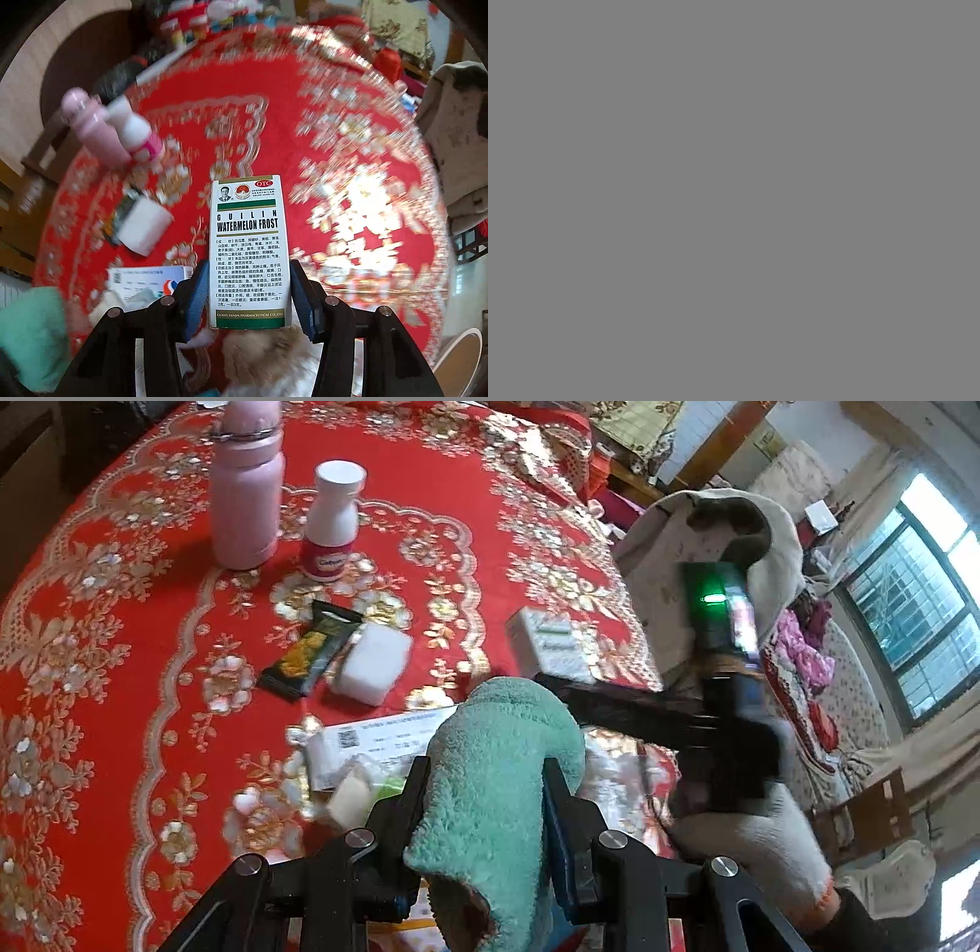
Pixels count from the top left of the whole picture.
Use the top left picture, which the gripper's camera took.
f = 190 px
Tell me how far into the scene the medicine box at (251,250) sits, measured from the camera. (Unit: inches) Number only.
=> 4.4
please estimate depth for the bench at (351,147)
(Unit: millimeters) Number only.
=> 201
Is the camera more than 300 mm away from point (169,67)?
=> Yes
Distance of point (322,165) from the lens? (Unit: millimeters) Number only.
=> 197
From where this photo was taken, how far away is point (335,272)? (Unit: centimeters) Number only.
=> 15.1
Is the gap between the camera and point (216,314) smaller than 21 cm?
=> Yes
